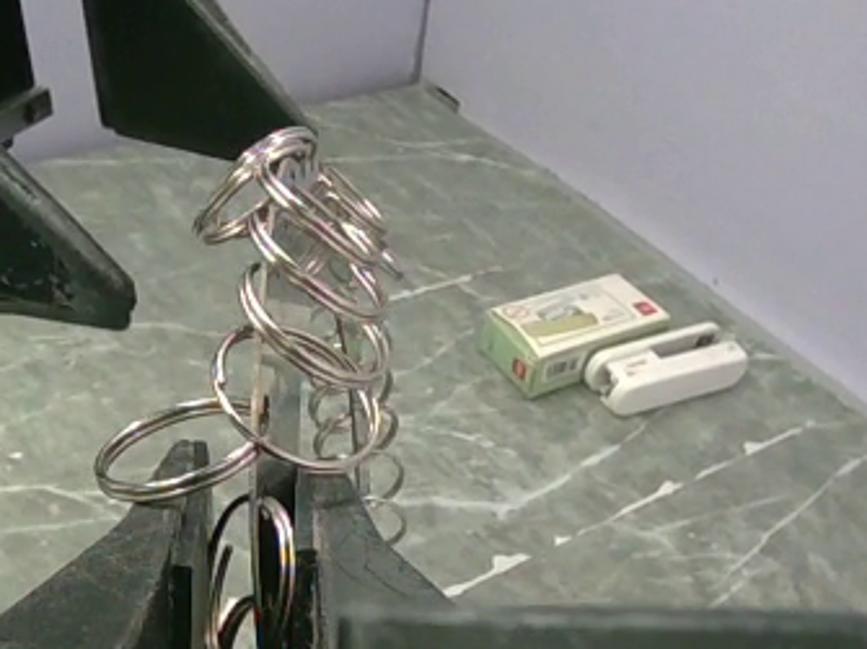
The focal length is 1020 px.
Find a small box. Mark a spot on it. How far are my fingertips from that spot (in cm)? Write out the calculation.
Where the fingertips would meet: at (288, 462), depth: about 14.9 cm
Small box: at (539, 340), depth: about 63.5 cm
Forward = object depth - fingertip depth = 63.5 - 14.9 = 48.6 cm
Right of the fingertips: about 14.7 cm
Down from the fingertips: about -2.1 cm
Total distance = sqrt(forward^2 + right^2 + down^2) = sqrt(48.6^2 + 14.7^2 + (-2.1)^2) = 50.8 cm
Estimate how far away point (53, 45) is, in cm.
80.4
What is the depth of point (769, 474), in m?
0.609
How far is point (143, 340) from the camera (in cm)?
66.7
